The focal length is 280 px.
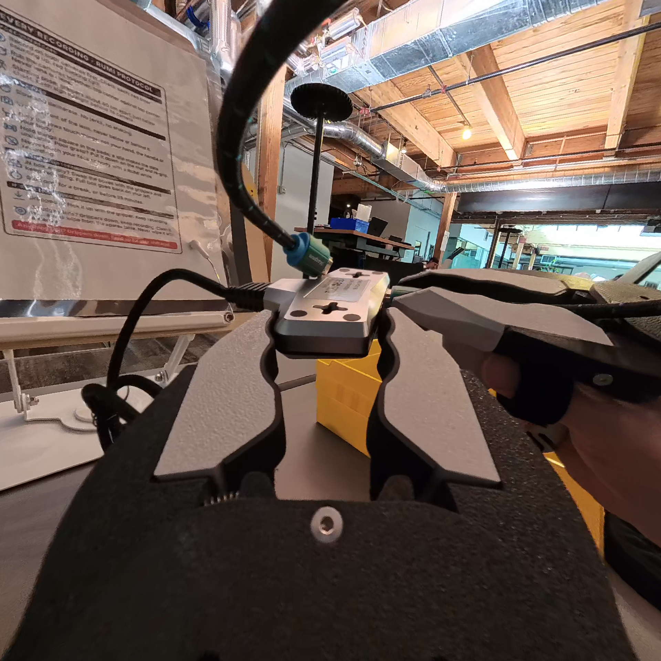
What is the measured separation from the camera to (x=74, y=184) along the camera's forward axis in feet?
0.796

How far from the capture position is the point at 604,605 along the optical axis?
0.145 feet

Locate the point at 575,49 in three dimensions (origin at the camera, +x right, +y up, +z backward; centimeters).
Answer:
(205.3, 236.3, -232.8)

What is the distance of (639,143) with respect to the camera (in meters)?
4.209

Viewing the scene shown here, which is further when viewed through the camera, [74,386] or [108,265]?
[74,386]

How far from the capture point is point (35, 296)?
21.6cm

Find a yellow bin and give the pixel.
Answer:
(347, 393)

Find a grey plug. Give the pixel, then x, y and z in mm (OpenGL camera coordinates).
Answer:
(250, 296), at (-46, 19, -158)

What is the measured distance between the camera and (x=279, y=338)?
111mm

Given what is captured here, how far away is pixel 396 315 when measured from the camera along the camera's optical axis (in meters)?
0.120

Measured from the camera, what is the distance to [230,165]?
0.072 meters

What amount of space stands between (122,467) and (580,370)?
154 millimetres

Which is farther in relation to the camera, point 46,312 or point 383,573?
point 46,312

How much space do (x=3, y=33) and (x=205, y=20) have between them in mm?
3753

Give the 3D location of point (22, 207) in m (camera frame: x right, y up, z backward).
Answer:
(-0.242, 0.096, -0.218)

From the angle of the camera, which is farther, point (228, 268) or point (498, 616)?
point (228, 268)

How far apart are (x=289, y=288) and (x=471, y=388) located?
0.096m

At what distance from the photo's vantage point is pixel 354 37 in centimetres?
239.5

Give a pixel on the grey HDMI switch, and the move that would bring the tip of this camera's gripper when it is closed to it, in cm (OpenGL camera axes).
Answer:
(332,307), offset (0.2, 0.2, 2.1)

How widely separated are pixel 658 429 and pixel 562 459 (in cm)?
5.2
